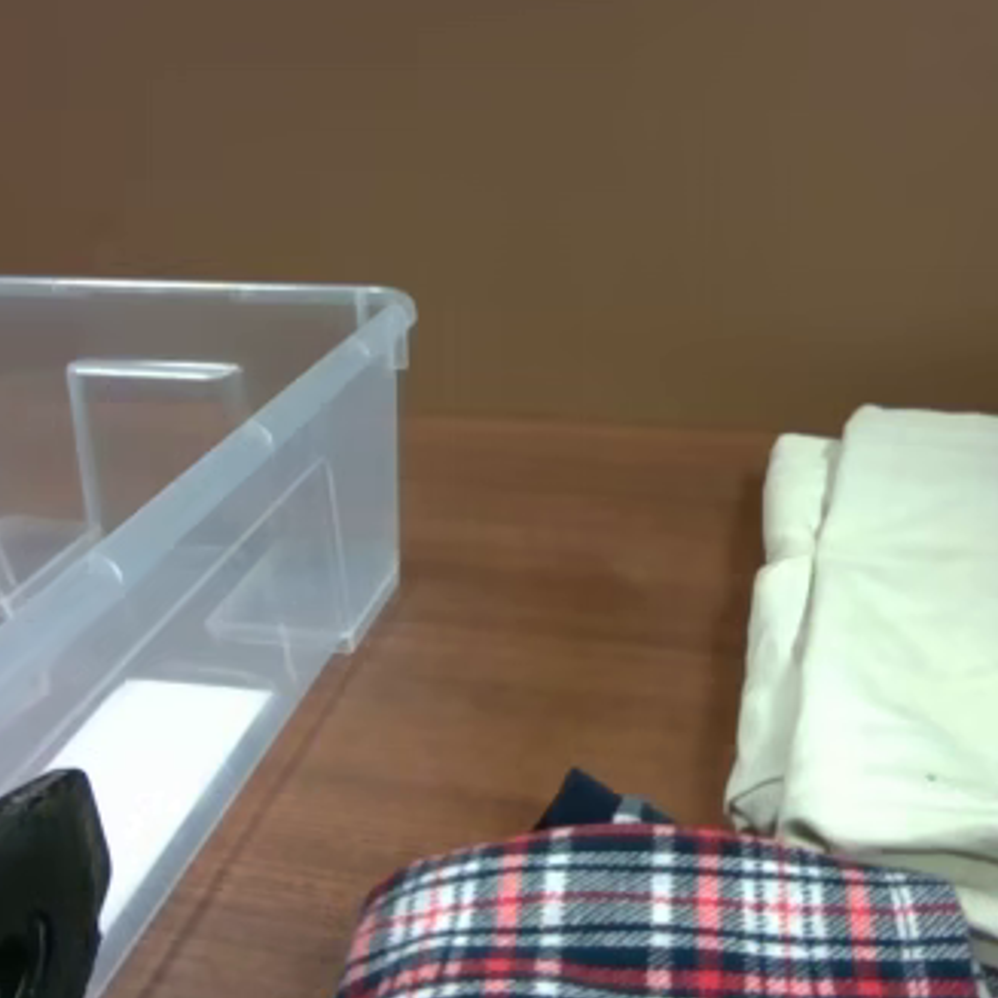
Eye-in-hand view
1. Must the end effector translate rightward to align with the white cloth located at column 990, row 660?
Yes.
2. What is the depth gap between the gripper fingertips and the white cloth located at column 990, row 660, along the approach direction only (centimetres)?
Roughly 21.8 cm.
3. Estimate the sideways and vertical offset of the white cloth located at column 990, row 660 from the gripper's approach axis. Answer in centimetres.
Right 13.5 cm; down 13.8 cm.
